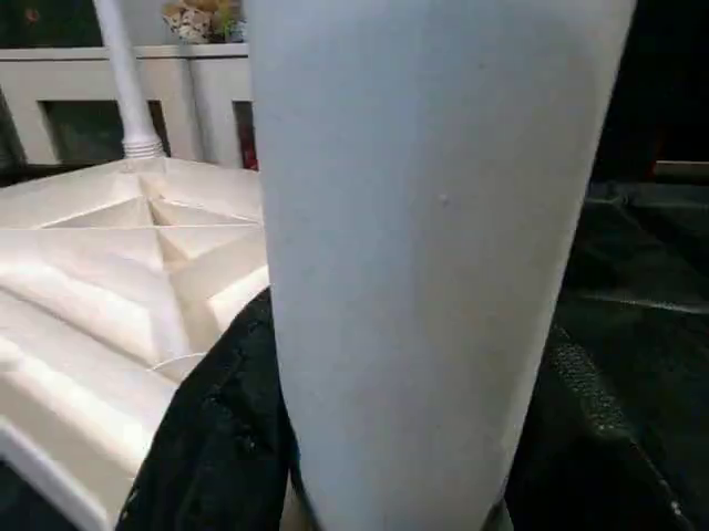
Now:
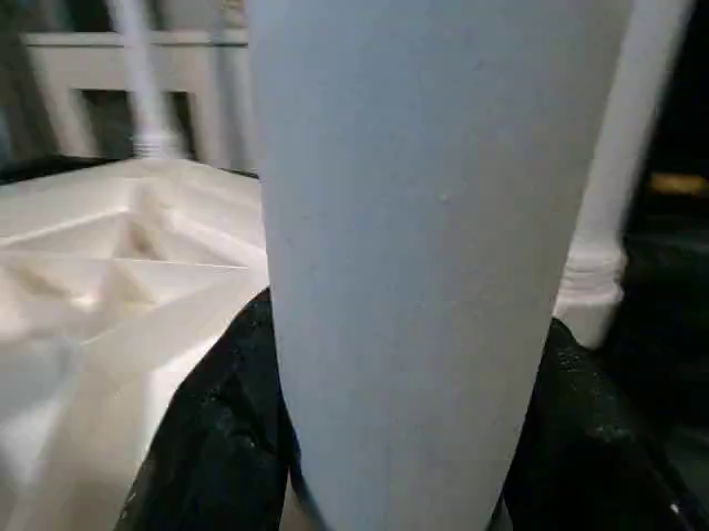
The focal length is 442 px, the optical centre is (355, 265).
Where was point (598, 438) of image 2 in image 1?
on the gripper
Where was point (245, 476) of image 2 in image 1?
on the gripper
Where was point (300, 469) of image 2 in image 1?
on the gripper
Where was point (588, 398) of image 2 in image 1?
on the gripper
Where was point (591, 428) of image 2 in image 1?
on the gripper
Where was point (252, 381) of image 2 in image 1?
on the gripper
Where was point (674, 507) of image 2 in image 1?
on the gripper
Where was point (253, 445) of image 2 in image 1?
on the gripper
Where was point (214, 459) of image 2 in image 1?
on the gripper
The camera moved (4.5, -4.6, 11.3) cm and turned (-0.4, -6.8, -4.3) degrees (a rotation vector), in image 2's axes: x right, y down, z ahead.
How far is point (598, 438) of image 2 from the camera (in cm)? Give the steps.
Same point in image 1: it moves with the camera, so can't triangulate
Estimated depth ≈ 6.1 cm
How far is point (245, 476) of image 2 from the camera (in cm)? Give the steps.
Same point in image 1: it moves with the camera, so can't triangulate
Estimated depth ≈ 6.5 cm
